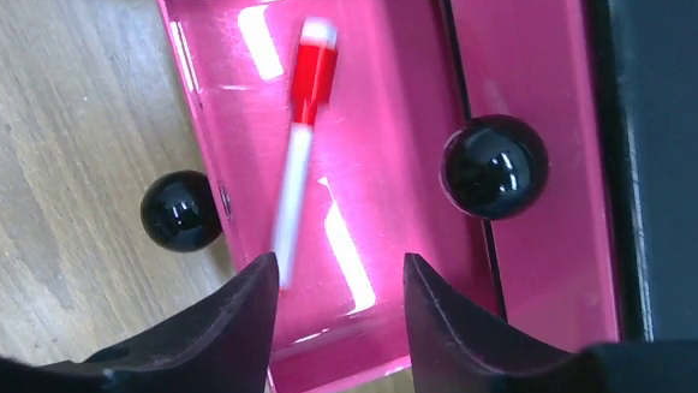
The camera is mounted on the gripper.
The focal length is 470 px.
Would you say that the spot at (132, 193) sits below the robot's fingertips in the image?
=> no
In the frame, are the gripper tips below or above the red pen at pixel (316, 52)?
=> below
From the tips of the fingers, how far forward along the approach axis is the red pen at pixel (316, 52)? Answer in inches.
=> 3.2 in
